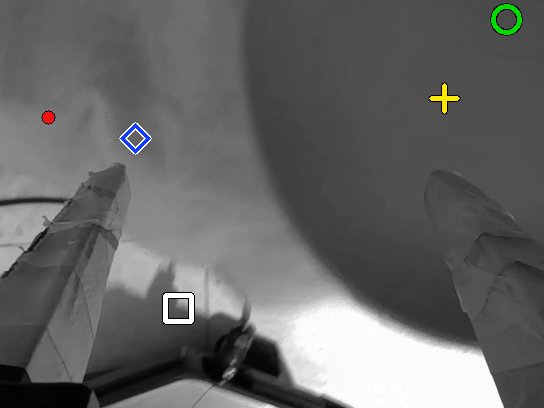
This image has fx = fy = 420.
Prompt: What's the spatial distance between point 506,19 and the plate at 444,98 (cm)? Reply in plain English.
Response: Roughly 4.1 centimetres.

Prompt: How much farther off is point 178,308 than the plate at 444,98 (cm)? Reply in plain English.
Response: Close to 44.6 centimetres.

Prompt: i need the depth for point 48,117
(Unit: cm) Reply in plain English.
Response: Point 48,117 sits about 16.2 centimetres away.

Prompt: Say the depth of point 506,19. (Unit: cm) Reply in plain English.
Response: Around 17.7 centimetres.

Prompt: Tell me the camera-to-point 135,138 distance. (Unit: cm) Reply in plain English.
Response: I'd estimate 16.8 centimetres.

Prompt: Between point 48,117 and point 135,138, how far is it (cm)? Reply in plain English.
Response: Around 3.5 centimetres.

